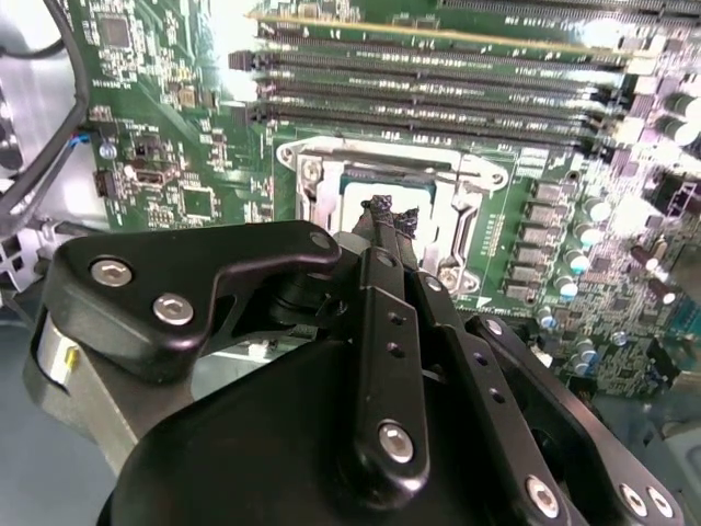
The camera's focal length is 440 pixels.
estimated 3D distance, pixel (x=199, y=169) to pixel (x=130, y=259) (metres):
0.140
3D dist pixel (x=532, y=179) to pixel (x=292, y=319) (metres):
0.134
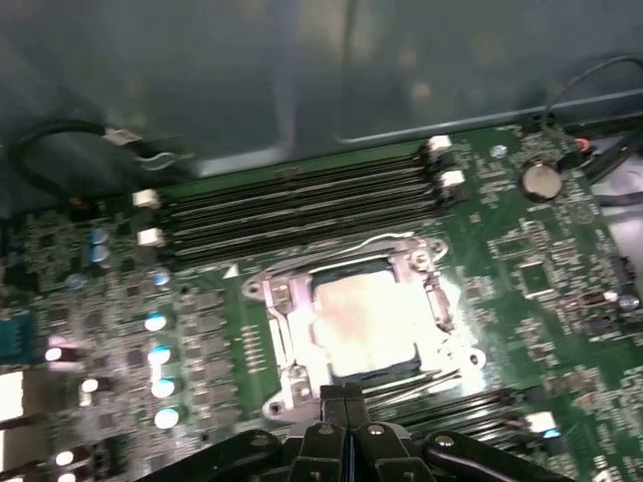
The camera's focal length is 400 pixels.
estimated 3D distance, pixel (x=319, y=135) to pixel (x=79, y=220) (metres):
0.128
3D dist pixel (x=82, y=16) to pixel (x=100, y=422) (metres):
0.156
